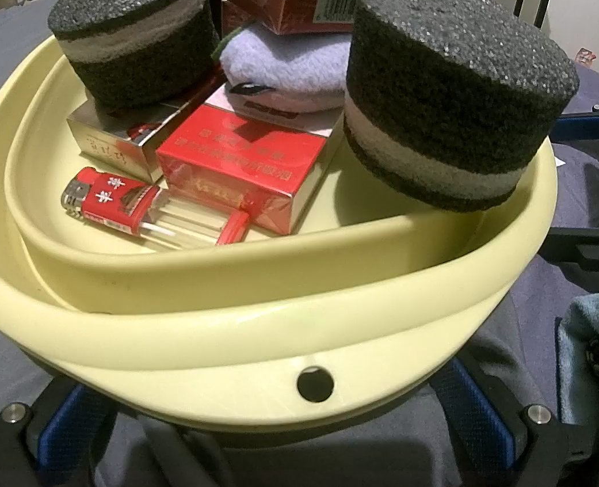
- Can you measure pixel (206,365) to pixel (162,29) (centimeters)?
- 9.2 cm
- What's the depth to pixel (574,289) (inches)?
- 5.1 in
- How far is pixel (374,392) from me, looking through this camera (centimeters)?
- 6.3 cm
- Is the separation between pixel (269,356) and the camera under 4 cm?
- No
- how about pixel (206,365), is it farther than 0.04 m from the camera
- Yes
